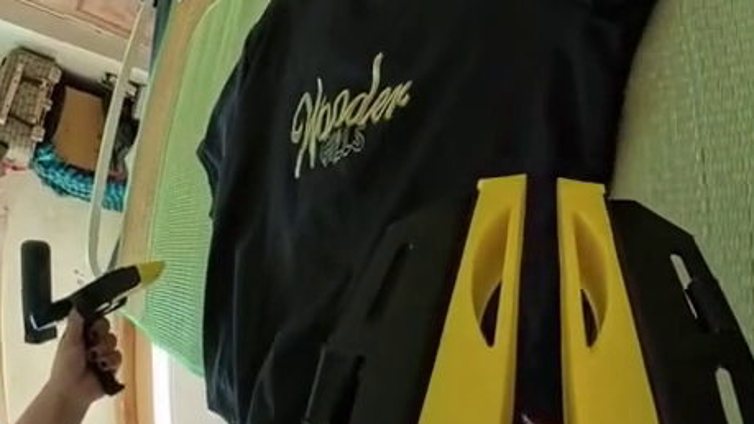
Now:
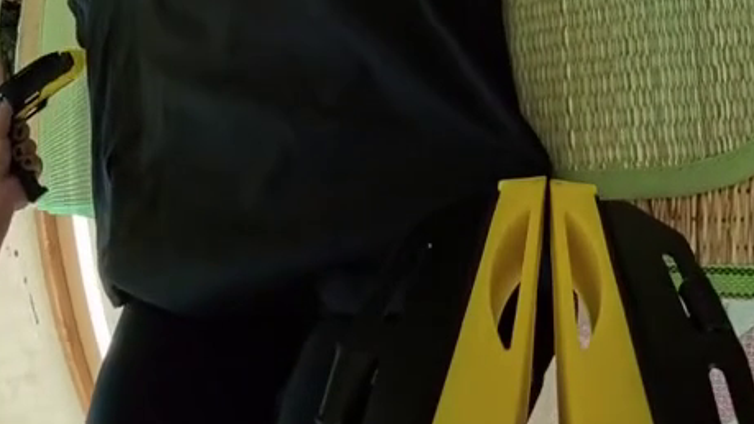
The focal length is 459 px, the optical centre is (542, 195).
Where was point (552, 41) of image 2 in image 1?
hidden
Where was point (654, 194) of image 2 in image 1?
out of view
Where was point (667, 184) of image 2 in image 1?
out of view
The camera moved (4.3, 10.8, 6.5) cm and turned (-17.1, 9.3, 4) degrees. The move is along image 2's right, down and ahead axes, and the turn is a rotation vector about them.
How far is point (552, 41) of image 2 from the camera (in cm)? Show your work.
In image 1: hidden, so can't triangulate
Depth ≈ 19.2 cm
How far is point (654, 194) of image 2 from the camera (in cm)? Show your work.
In image 1: out of view, so can't triangulate
Depth ≈ 18.3 cm
